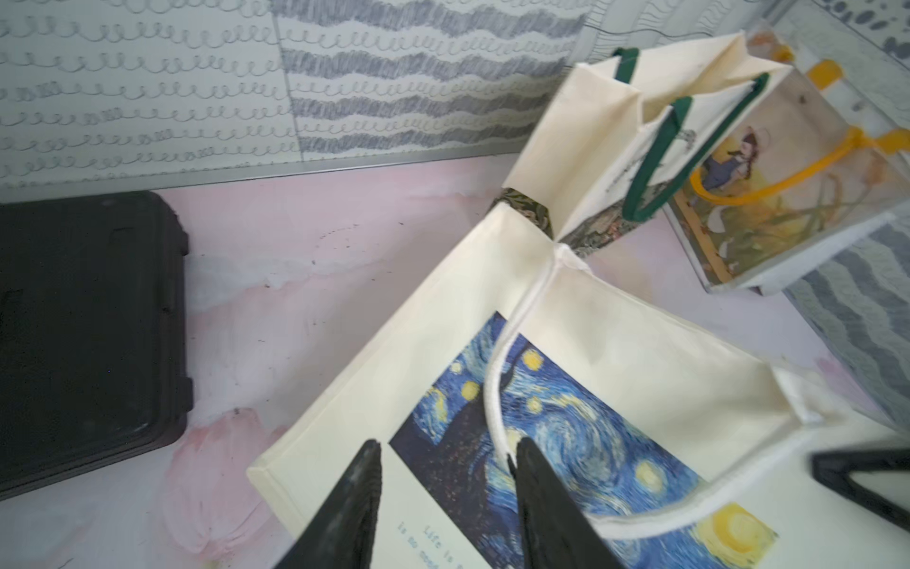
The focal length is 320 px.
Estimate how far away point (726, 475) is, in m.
0.20
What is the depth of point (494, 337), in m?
0.29
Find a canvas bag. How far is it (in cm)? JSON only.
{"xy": [640, 113], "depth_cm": 25.5}
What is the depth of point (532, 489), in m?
0.08
